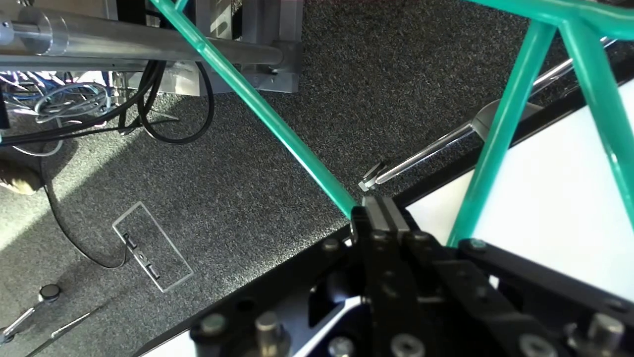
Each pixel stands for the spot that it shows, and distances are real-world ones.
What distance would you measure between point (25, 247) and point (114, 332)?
56.7cm

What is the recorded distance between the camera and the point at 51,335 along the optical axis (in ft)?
5.534

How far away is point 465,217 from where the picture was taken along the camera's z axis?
15.3 centimetres

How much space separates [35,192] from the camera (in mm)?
1419

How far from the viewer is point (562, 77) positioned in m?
0.689

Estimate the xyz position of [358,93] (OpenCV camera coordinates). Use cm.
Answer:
(12.1, -22.0, 88.6)

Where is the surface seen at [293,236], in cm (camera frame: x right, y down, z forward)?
(-5.7, 18.6, 107.7)

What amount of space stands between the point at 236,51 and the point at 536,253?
0.539 metres

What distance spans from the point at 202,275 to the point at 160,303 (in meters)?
0.280

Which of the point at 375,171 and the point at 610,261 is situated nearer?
the point at 610,261

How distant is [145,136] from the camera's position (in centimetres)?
114.6

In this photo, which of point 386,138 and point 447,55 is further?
point 386,138

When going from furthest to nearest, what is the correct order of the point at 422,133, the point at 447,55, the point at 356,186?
the point at 356,186 → the point at 422,133 → the point at 447,55

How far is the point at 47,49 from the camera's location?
0.960 ft

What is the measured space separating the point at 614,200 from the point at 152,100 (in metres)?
0.628

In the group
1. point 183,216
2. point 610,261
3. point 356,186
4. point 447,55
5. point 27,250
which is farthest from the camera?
point 27,250

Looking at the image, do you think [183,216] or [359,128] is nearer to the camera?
[359,128]

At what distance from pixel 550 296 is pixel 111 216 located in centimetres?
148.8

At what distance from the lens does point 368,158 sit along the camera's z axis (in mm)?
927

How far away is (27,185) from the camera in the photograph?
1.376 m

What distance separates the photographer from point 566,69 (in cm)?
64.8

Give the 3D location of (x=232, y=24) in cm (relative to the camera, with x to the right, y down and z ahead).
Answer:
(-19.5, -37.7, 83.4)
